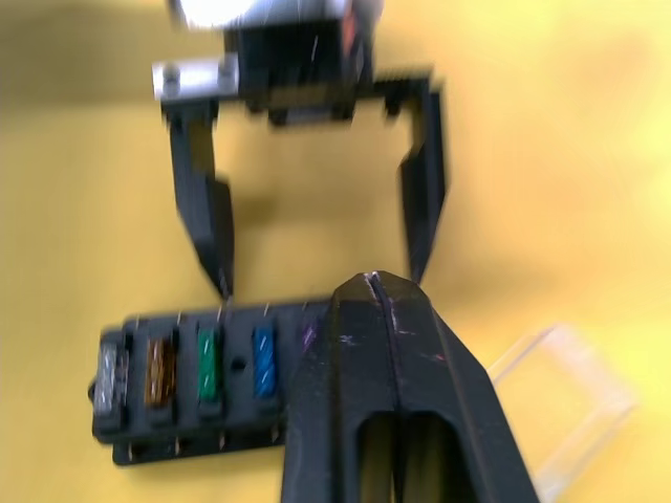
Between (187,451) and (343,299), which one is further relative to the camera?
(187,451)

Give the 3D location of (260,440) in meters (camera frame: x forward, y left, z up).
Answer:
(0.139, 0.026, -0.066)

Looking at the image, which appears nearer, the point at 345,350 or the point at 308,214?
the point at 345,350

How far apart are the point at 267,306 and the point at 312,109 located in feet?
0.250

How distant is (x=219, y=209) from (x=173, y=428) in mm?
79

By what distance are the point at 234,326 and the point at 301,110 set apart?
0.274 ft

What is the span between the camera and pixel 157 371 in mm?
130

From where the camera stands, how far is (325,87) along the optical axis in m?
0.138

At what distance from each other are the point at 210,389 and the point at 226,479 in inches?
1.58

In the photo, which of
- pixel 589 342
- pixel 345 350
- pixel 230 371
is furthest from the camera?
pixel 589 342

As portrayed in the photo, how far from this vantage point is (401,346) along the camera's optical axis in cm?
6.5

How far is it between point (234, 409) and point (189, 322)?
0.033m

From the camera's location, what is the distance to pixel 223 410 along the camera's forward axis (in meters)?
0.130

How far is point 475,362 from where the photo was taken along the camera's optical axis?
0.220 ft

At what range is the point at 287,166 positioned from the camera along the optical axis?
0.193m

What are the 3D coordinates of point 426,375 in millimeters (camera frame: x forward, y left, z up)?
(60, -13, -19)

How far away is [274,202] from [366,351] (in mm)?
132

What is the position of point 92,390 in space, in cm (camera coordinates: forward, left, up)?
(13.5, 8.1, -4.7)

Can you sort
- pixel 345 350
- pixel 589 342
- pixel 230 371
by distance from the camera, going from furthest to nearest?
pixel 589 342, pixel 230 371, pixel 345 350

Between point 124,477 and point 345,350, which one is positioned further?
point 124,477

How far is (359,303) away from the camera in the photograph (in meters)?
0.075

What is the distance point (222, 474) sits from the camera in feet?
0.472

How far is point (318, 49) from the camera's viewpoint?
131 mm
